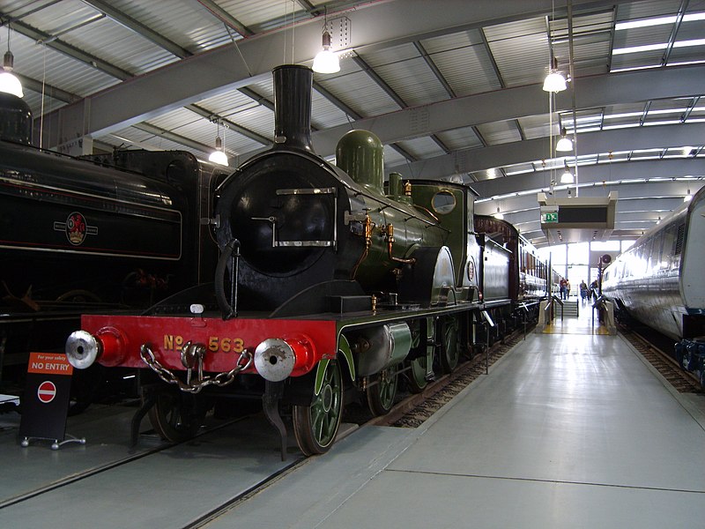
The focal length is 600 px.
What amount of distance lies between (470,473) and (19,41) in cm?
997

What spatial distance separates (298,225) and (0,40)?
801cm

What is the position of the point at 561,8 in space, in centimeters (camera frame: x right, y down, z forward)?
(328, -402, 945)

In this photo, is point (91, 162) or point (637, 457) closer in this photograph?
point (637, 457)

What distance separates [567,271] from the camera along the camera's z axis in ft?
175

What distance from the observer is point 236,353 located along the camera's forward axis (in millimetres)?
3982

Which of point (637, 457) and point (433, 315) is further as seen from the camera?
point (433, 315)

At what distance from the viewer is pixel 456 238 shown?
823 centimetres

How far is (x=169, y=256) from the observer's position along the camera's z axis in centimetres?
622

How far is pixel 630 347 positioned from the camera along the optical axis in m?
12.3

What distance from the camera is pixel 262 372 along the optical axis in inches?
144

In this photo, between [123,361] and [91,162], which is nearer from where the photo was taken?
[123,361]

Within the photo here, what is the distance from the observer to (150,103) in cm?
1177

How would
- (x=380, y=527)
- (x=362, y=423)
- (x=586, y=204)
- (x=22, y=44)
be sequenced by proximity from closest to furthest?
(x=380, y=527) → (x=362, y=423) → (x=22, y=44) → (x=586, y=204)

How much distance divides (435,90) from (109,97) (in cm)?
734

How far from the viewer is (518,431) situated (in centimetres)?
511

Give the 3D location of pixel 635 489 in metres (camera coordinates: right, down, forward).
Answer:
(1.73, 1.37, 3.67)

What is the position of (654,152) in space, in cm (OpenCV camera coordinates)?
(1217, -453, 2427)

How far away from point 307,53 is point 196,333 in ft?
25.5

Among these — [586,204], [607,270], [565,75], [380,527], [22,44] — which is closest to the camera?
[380,527]

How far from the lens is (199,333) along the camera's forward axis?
4.09 meters

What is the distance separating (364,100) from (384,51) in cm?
256

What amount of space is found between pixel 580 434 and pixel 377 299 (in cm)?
216
